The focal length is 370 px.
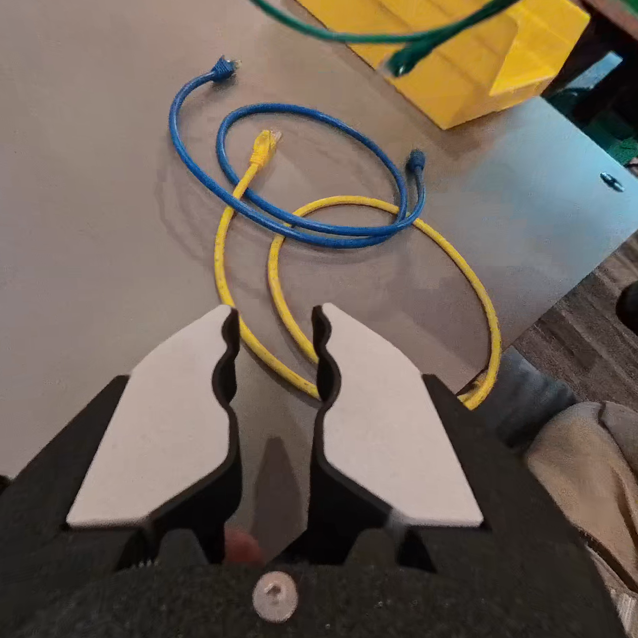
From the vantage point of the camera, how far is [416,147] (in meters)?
0.389

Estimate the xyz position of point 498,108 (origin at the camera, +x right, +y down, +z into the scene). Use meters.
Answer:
(0.198, -0.235, 0.458)

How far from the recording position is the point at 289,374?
191 mm

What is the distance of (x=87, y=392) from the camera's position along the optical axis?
0.506 ft

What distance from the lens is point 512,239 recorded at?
0.361m

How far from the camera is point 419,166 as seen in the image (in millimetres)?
344

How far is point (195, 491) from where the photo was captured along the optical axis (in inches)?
2.46

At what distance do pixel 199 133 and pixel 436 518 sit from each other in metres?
0.292

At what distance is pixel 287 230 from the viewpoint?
9.39 inches

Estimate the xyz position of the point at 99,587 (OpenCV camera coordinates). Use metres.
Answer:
(-0.030, 0.036, 0.045)

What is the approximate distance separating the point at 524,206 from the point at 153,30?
0.383 meters

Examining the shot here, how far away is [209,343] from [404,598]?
7.4cm

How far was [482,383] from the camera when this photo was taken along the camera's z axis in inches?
9.63

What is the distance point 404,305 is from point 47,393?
0.697 ft

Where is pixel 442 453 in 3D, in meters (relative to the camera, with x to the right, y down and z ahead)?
(0.024, 0.027, 0.075)

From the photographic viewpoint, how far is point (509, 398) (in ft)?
1.220

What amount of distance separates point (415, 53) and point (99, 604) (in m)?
0.314

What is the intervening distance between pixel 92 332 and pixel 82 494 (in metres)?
0.131
